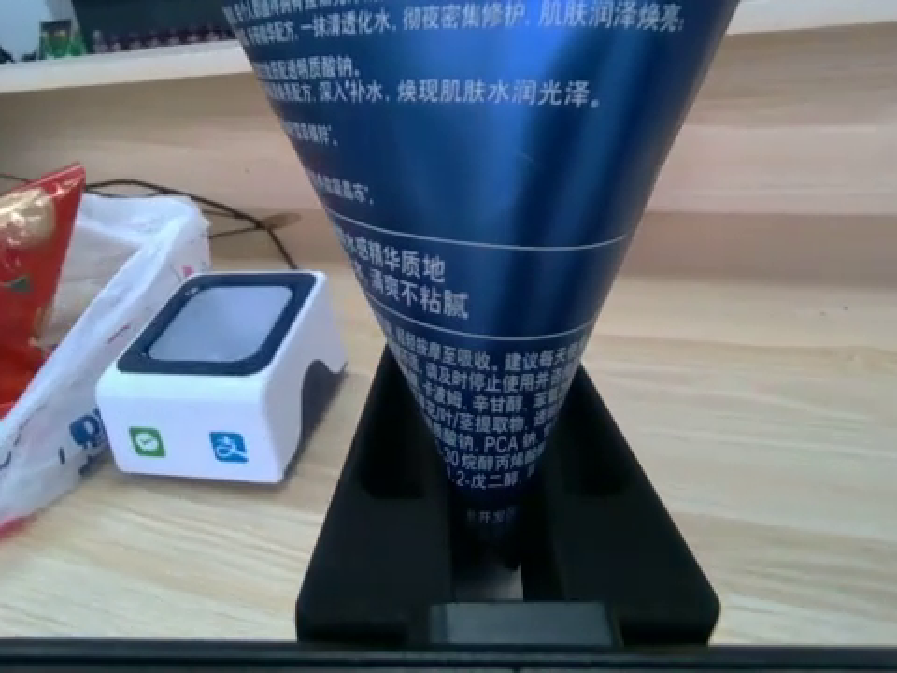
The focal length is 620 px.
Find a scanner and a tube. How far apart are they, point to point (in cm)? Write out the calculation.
Scanner: at (227, 374), depth: about 29.5 cm
Tube: at (468, 243), depth: about 6.0 cm
Difference in the image plane: about 10.2 cm
Depth difference = 29.5 - 6.0 = 23.5 cm
Distance = sqrt(difference in the image plane^2 + depth difference^2) = sqrt(10.2^2 + 23.5^2) = 25.6 cm
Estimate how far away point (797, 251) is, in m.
0.443
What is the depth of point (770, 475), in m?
0.280
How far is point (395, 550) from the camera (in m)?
0.073
